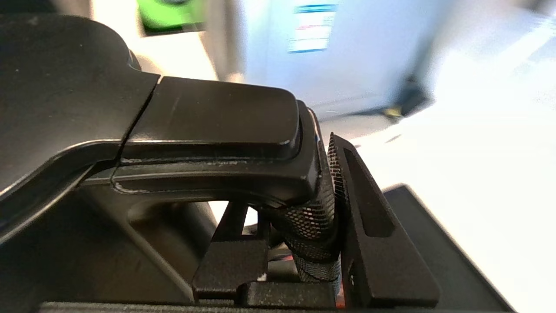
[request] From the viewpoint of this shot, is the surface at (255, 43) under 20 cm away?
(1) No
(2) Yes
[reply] (1)
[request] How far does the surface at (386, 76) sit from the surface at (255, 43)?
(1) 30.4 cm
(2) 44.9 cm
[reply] (1)
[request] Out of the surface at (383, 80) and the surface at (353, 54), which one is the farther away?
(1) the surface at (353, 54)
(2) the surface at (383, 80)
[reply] (2)
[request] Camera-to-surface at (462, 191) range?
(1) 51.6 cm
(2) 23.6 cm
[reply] (1)
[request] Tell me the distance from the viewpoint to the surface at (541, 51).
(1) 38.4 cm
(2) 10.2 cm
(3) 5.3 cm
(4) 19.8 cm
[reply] (1)
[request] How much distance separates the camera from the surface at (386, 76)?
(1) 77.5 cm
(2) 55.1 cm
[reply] (2)
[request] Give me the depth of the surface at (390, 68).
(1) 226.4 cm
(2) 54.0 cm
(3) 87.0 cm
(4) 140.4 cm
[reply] (2)
